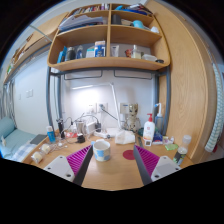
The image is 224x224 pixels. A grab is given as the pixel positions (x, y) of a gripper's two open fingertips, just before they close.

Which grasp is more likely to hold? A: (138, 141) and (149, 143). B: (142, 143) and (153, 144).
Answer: B

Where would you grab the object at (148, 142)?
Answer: [[143, 144], [152, 144]]

